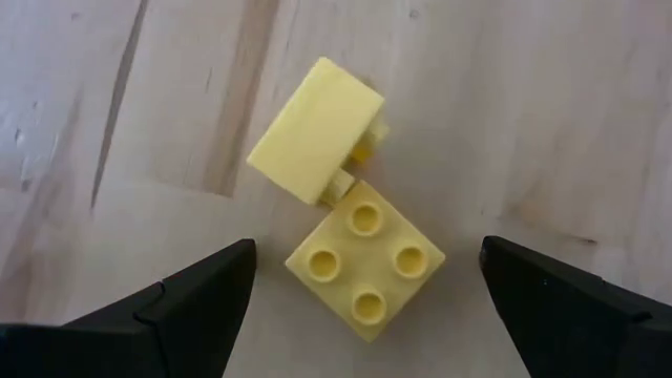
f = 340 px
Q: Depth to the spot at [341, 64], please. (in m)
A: 0.113 m
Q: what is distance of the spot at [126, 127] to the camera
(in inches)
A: 4.4 in
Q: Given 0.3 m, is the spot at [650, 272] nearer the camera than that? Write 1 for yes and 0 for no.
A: 1
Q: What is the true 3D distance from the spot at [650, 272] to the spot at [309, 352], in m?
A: 0.114 m
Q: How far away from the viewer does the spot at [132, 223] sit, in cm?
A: 11.0 cm
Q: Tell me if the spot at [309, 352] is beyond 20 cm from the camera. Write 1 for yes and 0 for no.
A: 0
